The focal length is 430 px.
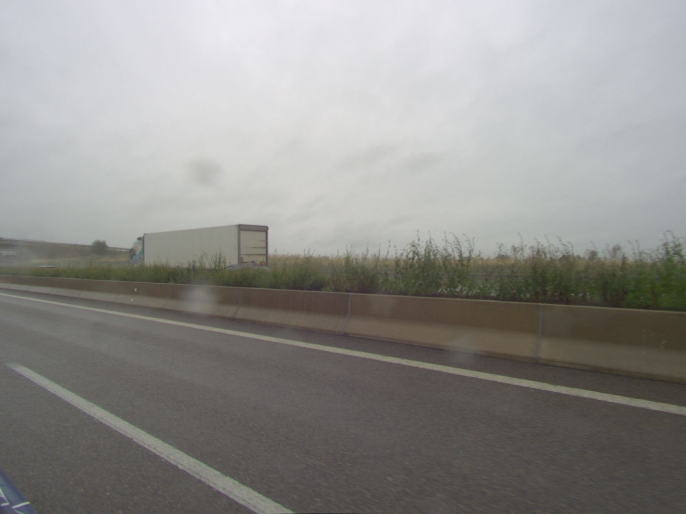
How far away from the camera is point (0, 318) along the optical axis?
1151 cm

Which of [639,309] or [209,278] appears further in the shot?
[209,278]

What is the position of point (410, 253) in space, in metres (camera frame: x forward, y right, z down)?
(9.20, 1.43, -0.07)

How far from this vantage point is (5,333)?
9234 millimetres

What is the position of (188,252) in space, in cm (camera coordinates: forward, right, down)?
(3231, -1189, -34)

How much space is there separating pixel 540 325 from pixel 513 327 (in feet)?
1.19

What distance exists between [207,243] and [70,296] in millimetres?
13422

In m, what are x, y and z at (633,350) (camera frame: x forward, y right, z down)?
(5.56, 3.65, 1.15)

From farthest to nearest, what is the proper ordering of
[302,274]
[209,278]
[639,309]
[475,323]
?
1. [209,278]
2. [302,274]
3. [475,323]
4. [639,309]

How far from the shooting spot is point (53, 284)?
766 inches

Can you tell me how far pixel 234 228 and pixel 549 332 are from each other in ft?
81.4

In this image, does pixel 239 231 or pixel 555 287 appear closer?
pixel 555 287

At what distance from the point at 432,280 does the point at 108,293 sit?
12.7 meters

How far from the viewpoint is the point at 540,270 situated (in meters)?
7.08

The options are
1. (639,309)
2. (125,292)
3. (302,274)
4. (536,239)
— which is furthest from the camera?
(125,292)

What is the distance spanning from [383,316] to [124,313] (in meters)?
8.64

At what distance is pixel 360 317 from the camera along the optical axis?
825cm

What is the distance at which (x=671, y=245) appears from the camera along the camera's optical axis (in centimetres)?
614

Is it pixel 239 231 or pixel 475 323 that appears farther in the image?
pixel 239 231

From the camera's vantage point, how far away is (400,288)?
8.81 metres

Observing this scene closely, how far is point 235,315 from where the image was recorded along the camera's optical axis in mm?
10455

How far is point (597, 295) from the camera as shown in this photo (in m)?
6.84

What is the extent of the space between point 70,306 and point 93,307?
3.45 ft
